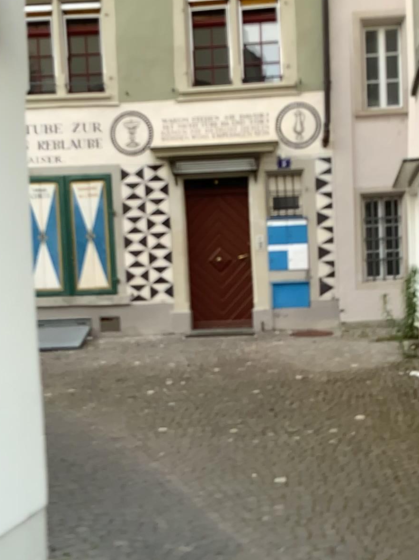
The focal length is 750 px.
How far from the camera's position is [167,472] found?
16.1 feet

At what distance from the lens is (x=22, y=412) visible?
2895 mm

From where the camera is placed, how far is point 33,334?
2.99m

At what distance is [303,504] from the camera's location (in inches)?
167

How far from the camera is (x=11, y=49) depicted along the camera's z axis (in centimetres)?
299

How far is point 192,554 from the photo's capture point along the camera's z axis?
3583 mm

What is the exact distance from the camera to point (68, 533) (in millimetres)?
3801

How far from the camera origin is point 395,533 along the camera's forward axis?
3.76 meters
